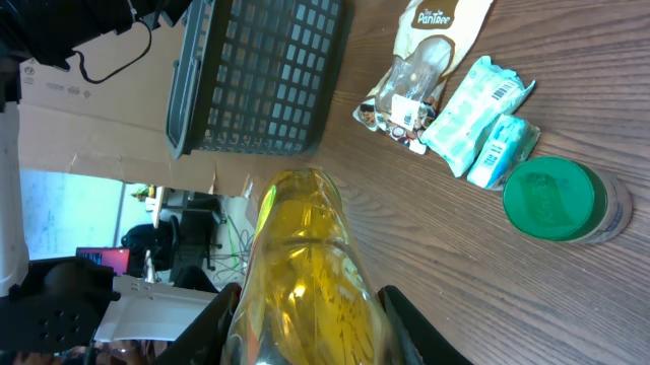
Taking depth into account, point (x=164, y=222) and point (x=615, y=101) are 331 cm apart.
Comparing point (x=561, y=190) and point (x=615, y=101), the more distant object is point (x=615, y=101).
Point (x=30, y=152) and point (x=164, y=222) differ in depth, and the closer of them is point (x=30, y=152).
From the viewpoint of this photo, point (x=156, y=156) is 95 cm away.
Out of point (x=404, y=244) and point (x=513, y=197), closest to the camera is point (x=513, y=197).
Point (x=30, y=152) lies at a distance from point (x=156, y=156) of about 28 cm.
